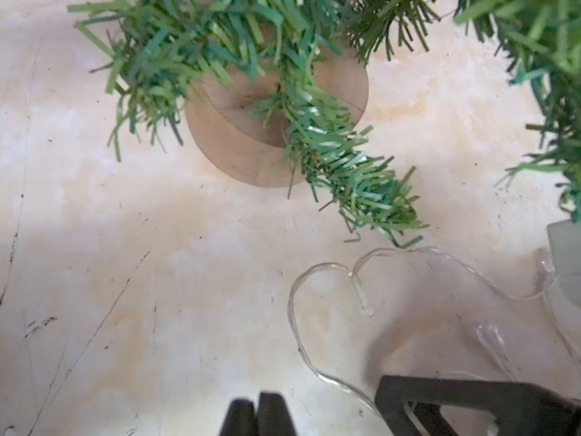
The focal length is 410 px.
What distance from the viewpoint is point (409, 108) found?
328 mm

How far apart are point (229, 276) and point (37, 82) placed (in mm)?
164

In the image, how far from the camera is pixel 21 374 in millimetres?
191

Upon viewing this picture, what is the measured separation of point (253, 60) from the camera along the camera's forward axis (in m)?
0.12

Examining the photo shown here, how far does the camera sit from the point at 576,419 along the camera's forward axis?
0.16 metres

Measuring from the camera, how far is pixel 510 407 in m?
0.17

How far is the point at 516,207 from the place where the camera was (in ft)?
1.08

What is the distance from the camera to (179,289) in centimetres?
22.8

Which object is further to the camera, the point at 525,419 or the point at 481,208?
the point at 481,208

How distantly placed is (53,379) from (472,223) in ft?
0.91

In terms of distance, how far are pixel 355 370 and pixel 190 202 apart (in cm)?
13.1

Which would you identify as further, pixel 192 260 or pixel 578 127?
pixel 192 260

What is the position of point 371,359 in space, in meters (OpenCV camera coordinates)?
(0.045, 0.075, 0.251)

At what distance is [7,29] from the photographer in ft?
0.80

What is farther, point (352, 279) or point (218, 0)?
point (352, 279)

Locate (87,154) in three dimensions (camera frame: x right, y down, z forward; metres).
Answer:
(-0.122, -0.036, 0.234)

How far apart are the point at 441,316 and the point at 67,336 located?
218 mm

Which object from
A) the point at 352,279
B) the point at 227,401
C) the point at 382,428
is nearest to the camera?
the point at 227,401

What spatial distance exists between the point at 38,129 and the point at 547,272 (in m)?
0.35

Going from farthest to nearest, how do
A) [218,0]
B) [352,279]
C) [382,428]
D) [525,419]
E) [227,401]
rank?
[352,279] → [382,428] → [227,401] → [525,419] → [218,0]

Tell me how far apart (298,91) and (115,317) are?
14.3 cm

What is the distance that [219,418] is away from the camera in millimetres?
214

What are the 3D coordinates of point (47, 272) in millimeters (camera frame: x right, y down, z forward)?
(-128, 26, 208)
